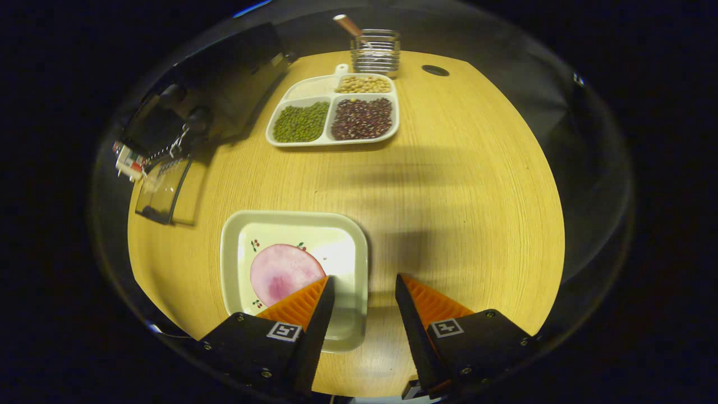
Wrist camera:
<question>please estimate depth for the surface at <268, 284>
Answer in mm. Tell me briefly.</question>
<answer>137 millimeters.</answer>
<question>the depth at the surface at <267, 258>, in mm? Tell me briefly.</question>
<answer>Approximately 146 millimeters.</answer>
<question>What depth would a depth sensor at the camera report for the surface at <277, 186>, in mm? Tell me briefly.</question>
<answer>I'd estimate 172 millimeters.</answer>
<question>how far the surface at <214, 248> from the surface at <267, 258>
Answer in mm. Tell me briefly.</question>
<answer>My estimate is 90 millimeters.</answer>
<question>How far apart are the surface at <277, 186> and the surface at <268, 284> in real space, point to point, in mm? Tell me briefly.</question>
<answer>113 millimeters</answer>
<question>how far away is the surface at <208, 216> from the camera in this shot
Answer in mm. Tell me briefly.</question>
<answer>Somewhere near 171 millimeters.</answer>
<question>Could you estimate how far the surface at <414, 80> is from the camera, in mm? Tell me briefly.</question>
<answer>Approximately 210 millimeters.</answer>
